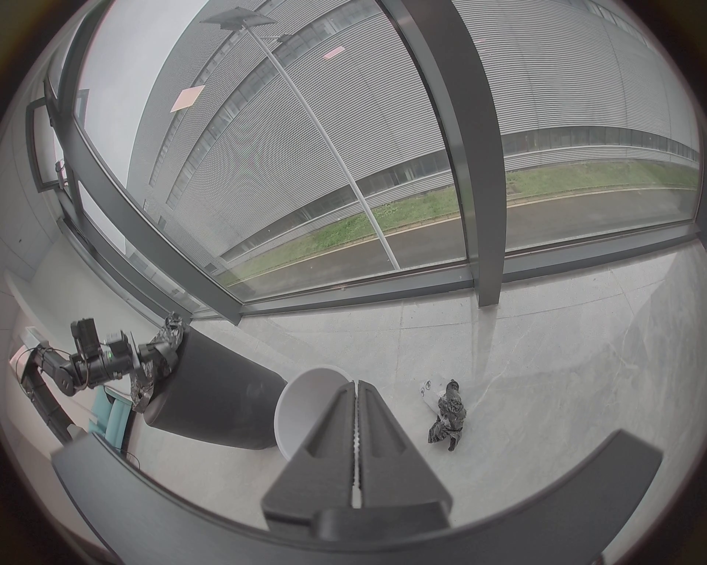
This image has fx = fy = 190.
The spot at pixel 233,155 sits 0.47 metres from the camera.
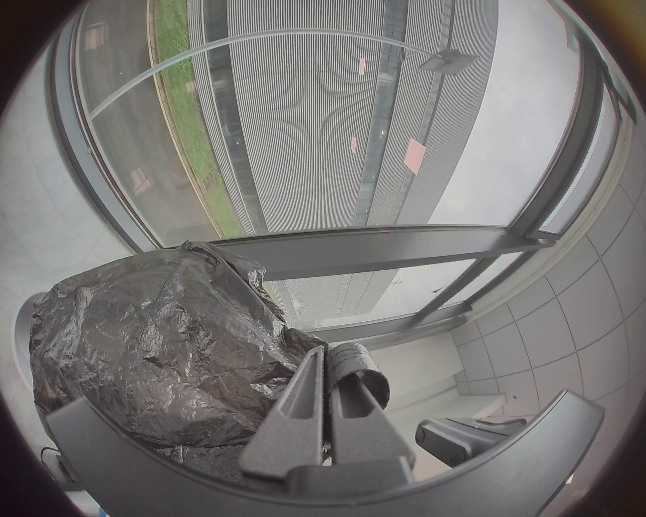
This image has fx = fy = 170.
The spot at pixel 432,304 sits 1.67 metres from the camera.
